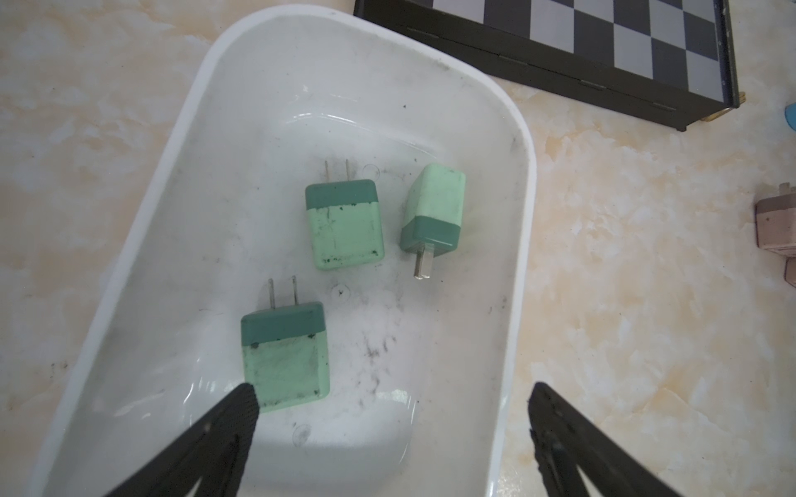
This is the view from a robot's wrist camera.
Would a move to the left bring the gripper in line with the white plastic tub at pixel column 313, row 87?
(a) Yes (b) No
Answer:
(a) Yes
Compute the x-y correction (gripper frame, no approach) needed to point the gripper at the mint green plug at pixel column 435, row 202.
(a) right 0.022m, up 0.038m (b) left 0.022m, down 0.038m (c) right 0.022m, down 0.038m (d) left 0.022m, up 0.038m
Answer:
(a) right 0.022m, up 0.038m
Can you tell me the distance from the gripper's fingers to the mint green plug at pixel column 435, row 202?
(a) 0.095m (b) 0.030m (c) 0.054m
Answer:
(a) 0.095m
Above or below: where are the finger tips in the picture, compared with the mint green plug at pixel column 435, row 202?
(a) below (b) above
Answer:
(a) below
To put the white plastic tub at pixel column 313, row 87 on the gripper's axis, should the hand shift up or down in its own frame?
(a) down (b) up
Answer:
(b) up
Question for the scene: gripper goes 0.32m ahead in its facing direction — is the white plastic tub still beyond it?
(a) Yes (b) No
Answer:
(b) No
